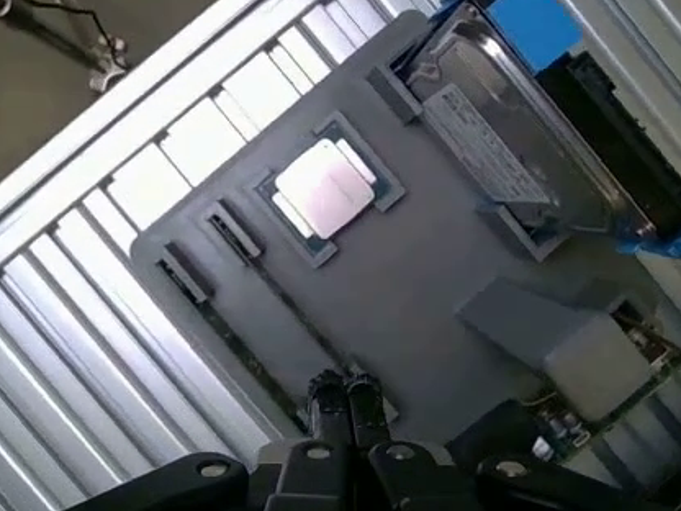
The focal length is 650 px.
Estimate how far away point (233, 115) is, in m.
0.358
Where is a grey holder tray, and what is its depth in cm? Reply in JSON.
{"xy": [426, 295], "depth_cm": 35.0}
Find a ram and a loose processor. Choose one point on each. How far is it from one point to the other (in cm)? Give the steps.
Ram: pixel (308, 325), depth ≈ 34.9 cm
Loose processor: pixel (328, 189), depth ≈ 33.5 cm
Difference in the image plane ≈ 7.3 cm
Depth difference = 34.9 - 33.5 = 1.4 cm
Total distance = sqrt(difference in the image plane^2 + depth difference^2) = sqrt(7.3^2 + 1.4^2) = 7.4 cm
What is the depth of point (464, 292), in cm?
35.0
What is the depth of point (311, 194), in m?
0.335
